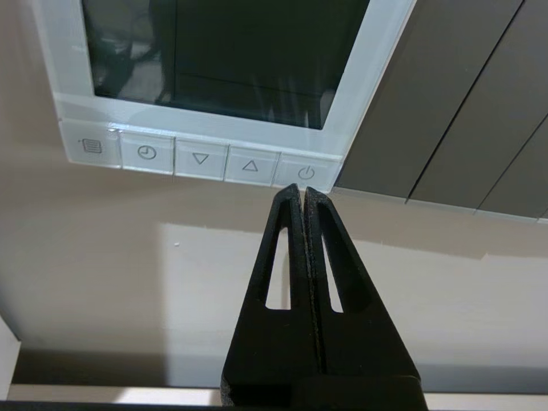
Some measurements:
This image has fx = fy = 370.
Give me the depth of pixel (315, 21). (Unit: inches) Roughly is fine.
I'd estimate 4 in.
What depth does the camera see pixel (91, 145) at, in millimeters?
Somewhere near 109 mm.
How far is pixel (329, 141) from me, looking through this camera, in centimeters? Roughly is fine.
I'd estimate 11 cm.
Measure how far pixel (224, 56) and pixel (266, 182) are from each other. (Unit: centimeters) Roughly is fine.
About 4 cm.
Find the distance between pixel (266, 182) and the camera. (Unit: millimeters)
It's roughly 123 mm from the lens.
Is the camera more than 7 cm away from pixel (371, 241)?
Yes.
